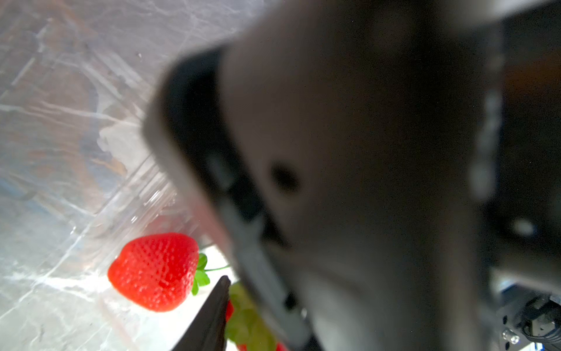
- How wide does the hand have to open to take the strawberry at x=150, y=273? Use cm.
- 4.1 cm
